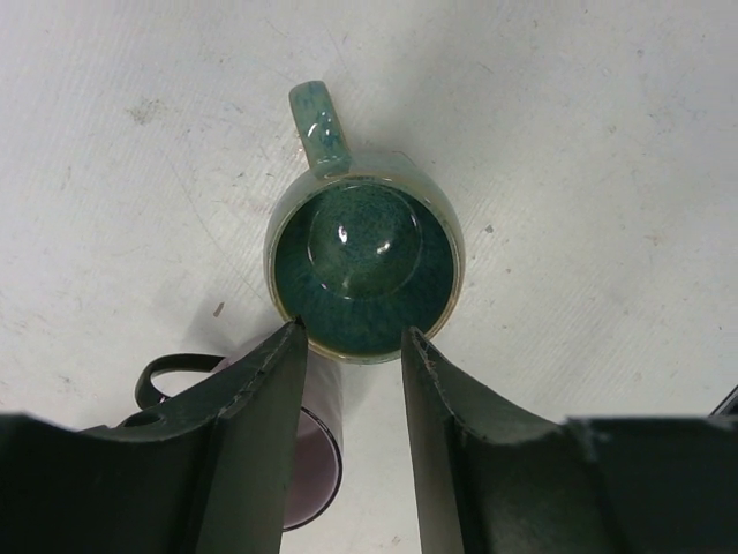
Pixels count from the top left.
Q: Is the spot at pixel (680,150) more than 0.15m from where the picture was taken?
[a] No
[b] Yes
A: b
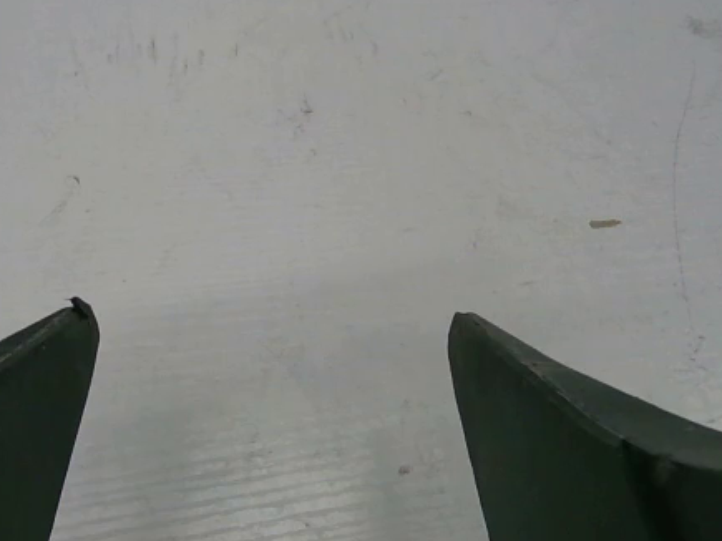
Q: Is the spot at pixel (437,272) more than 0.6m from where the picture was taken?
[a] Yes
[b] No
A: b
